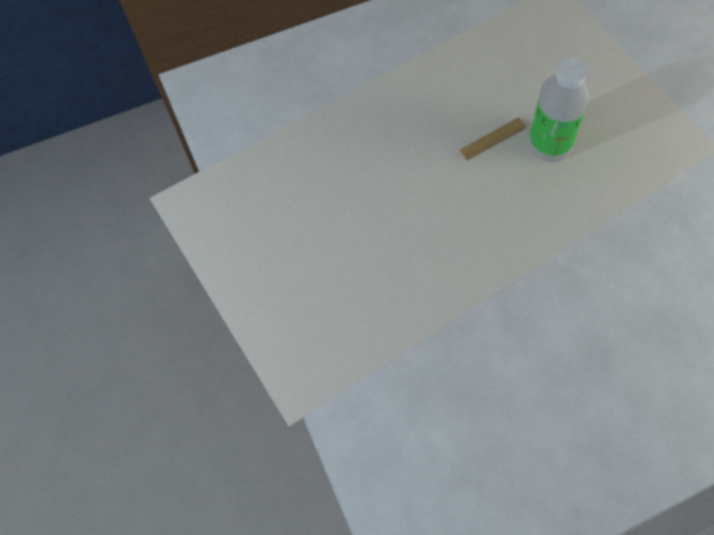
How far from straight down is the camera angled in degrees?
23
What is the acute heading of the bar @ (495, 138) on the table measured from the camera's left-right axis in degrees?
31
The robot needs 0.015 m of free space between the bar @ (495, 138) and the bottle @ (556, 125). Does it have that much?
no
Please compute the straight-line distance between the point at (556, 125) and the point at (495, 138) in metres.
0.096
